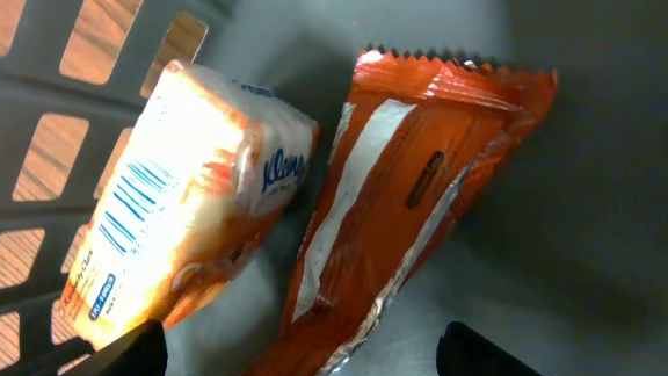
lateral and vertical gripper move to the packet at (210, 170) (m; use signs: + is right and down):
-0.02, -0.05
